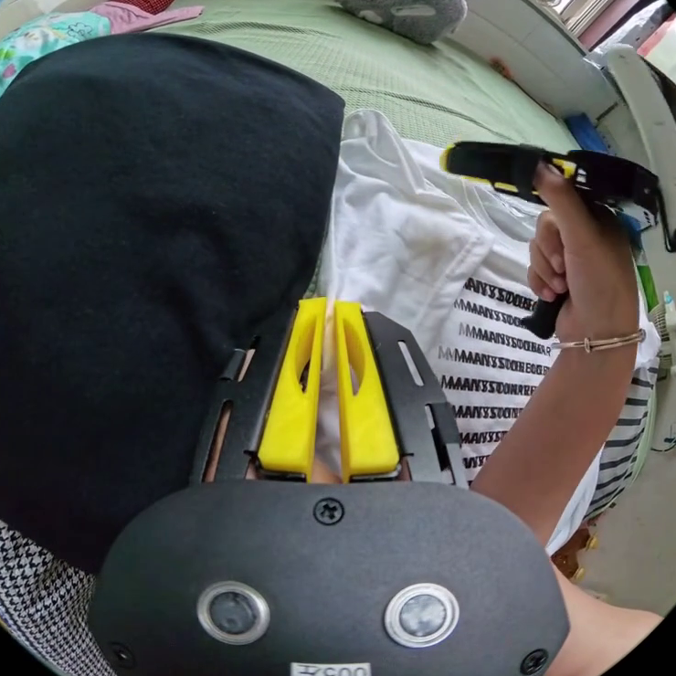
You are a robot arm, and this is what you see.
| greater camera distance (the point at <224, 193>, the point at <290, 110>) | point at <290, 110> |
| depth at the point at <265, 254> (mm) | 165 |
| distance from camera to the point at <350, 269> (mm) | 253 |
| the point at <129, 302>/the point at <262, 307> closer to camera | point at <129, 302> |
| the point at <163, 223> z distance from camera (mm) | 123 |
